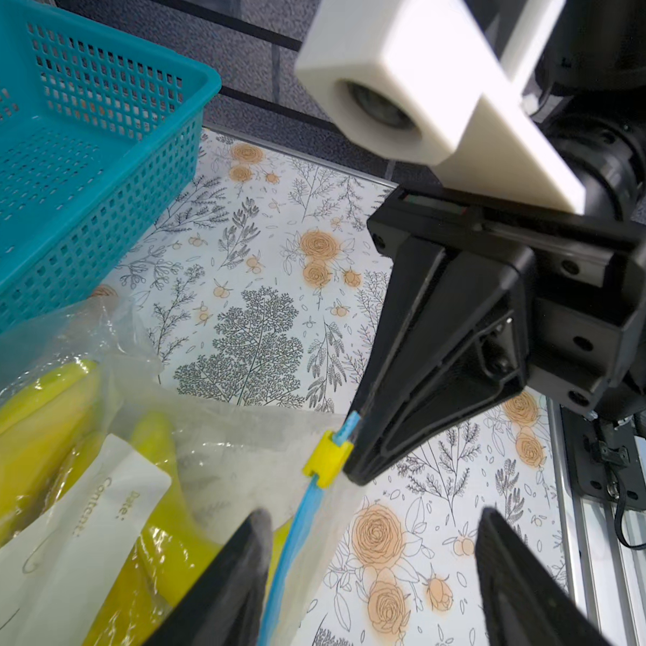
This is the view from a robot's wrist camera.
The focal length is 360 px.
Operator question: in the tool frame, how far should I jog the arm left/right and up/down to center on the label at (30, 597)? 14.5 centimetres to the left / 8.2 centimetres down
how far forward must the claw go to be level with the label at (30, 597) 2.7 centimetres
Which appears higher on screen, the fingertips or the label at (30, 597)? the fingertips
